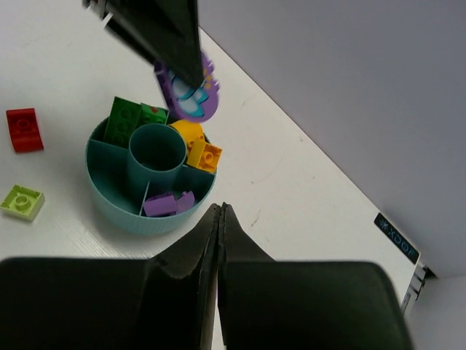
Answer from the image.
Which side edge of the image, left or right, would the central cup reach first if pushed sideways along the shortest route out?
Left

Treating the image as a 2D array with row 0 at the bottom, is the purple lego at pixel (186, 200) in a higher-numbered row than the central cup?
No

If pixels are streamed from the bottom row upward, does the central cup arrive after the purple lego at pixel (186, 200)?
Yes

